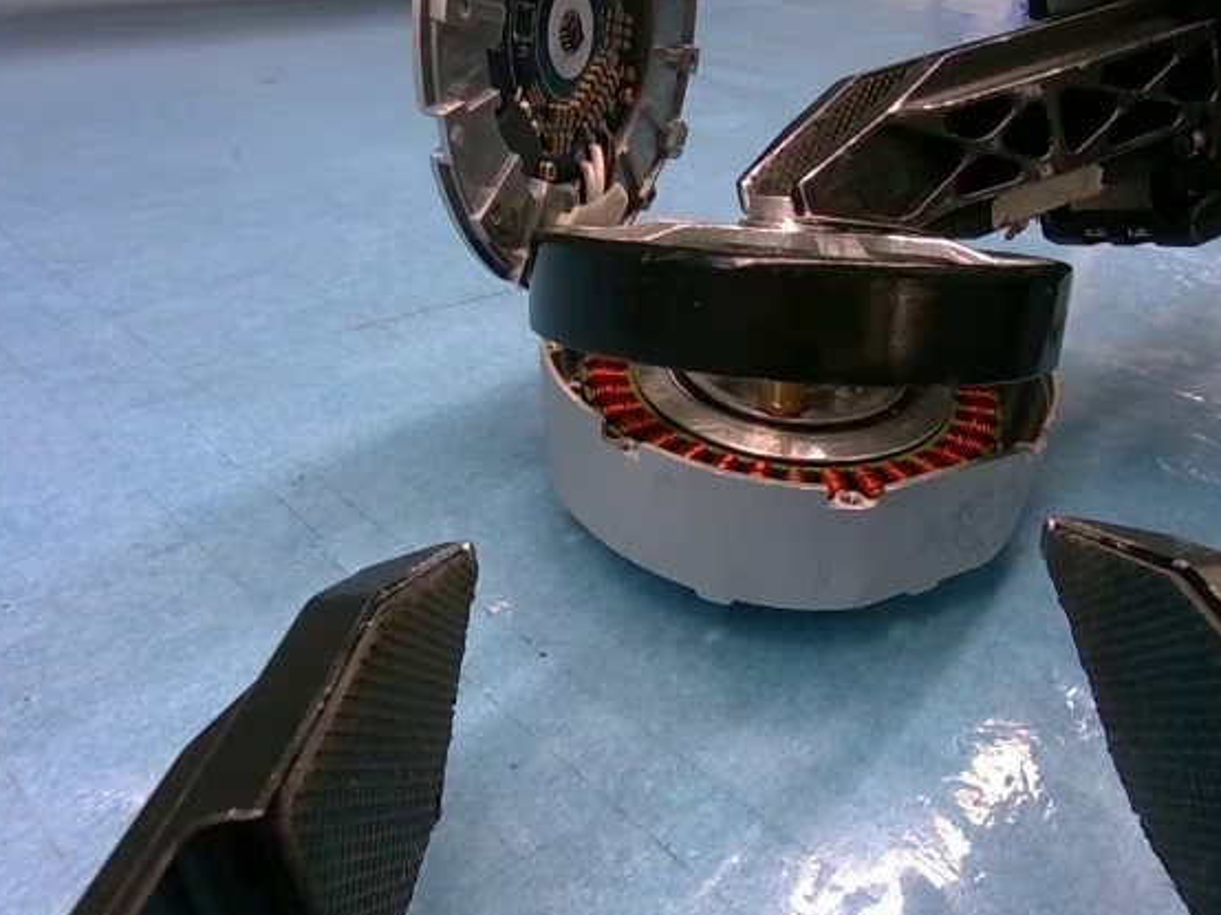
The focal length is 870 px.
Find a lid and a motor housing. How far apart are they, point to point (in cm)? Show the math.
Lid: pixel (547, 76), depth ~ 15.1 cm
Motor housing: pixel (801, 492), depth ~ 12.2 cm
Gap across the image ~ 8.2 cm
Depth gap = 15.1 - 12.2 = 2.9 cm
Total distance = sqrt(gap across the image**2 + depth gap**2) = sqrt(8.2**2 + 2.9**2) = 8.7 cm
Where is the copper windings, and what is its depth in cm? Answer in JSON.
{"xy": [629, 411], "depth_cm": 14.9}
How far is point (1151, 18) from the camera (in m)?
0.139
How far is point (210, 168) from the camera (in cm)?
30.5
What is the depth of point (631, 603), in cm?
14.9
